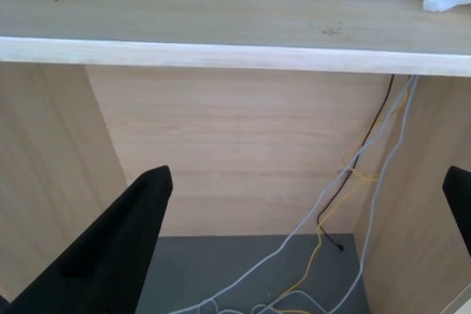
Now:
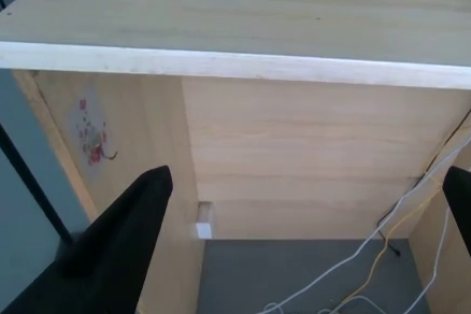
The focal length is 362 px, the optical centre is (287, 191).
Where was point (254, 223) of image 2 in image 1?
[192, 219]
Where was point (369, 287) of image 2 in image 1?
[306, 282]
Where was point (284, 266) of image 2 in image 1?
[223, 261]
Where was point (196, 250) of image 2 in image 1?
hidden
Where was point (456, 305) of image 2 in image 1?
[385, 298]
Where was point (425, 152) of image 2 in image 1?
[349, 144]
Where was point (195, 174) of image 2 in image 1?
[121, 170]
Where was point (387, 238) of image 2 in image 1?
[331, 232]
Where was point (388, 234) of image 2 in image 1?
[331, 229]
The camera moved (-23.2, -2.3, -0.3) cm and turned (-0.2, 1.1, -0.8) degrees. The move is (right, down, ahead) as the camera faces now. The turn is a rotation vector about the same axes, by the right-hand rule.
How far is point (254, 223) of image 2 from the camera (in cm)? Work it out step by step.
Same point in image 1: (192, 219)
Lens distortion: small
With the camera's turn undone = (192, 219) rotated by (0.2, -1.1, 0.8) degrees = (184, 216)
Disparity in x = 184 - 254 = -70 px
Pixels from centre = 184 - 287 = -103 px
Depth = (focal length * move right - pixels from centre * move ahead) / disparity = (362 * (-23.2) - (-103) * (-0.3)) / (-70) = (-8398.4 - 30.9) / (-70) = -8429.3 / (-70) = 120.4 cm
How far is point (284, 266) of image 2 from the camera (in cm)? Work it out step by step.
Same point in image 1: (223, 261)
Lens distortion: small
With the camera's turn undone = (223, 261) rotated by (0.2, -1.1, 0.8) degrees = (215, 259)
Disparity in x = 215 - 284 = -69 px
Pixels from centre = 215 - 287 = -72 px
Depth = (focal length * move right - pixels from centre * move ahead) / disparity = (362 * (-23.2) - (-72) * (-0.3)) / (-69) = (-8398.4 - 21.6) / (-69) = -8420 / (-69) = 122.0 cm
